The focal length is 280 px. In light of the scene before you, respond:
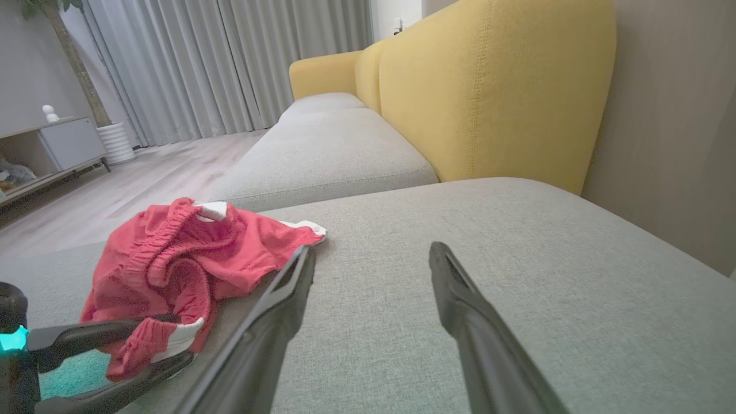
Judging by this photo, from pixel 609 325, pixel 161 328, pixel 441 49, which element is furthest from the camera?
pixel 441 49

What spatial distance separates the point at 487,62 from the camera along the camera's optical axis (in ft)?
1.656

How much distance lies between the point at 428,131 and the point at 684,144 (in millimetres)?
502

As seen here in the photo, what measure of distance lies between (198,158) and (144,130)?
4.959 feet

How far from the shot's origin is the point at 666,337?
191mm

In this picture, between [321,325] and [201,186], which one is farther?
[201,186]

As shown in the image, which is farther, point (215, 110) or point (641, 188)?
point (215, 110)

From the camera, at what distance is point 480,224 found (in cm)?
33.4

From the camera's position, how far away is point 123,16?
2788mm

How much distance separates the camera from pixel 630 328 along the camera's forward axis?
0.199 m

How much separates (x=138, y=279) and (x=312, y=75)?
2.913m

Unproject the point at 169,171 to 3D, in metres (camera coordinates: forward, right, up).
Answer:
(2.242, -1.592, 0.472)

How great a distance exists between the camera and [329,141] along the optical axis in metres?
0.839

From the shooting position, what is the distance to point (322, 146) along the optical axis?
783 mm

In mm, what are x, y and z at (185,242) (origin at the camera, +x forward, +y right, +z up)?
(218, -142, -10)

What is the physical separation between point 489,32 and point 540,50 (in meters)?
0.097

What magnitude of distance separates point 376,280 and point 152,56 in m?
4.091

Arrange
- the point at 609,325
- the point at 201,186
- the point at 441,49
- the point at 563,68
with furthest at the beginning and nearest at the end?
1. the point at 201,186
2. the point at 441,49
3. the point at 563,68
4. the point at 609,325

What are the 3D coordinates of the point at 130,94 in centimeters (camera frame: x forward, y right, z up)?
(311.4, -270.7, 154.6)

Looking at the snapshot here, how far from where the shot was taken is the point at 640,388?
0.165m

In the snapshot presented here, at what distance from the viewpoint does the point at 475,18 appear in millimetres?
504

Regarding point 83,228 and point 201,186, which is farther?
point 201,186

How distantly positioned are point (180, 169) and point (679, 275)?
2.725 m
